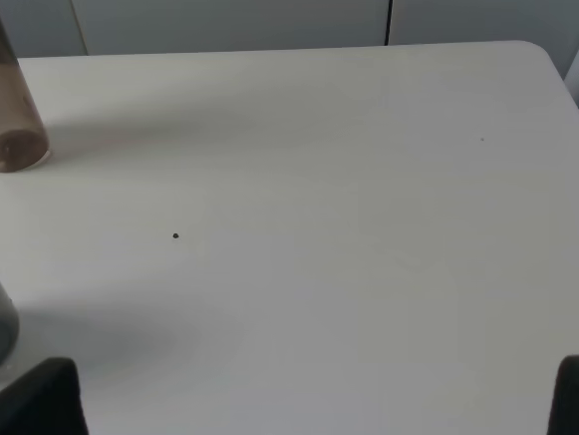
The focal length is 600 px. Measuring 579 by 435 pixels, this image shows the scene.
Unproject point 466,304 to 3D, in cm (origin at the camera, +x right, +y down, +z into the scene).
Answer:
(12.4, 6.1, 42.0)

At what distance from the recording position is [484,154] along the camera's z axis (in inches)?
21.38

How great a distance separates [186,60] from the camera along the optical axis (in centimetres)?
65.9

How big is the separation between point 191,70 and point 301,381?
0.39 m

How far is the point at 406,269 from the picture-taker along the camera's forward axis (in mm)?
445

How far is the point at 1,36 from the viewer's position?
467 millimetres

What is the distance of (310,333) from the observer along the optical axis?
0.40m

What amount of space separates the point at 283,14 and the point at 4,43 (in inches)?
14.90

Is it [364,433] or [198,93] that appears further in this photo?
[198,93]

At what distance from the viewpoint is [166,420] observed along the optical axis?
361mm

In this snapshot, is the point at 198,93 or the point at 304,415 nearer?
the point at 304,415

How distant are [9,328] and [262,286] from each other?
0.552ft

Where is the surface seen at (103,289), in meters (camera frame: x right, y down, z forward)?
(-0.135, 0.052, 0.436)

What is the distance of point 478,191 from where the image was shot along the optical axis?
50.8 centimetres

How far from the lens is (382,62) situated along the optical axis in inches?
25.58

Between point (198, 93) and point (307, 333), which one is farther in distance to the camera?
point (198, 93)

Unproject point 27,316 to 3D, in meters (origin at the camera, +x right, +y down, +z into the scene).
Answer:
(-0.181, 0.069, 0.419)

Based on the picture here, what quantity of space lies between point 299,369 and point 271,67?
372 mm

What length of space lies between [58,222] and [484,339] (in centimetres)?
33.8

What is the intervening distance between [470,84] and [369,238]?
24.8 cm

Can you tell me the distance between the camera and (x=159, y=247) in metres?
0.47
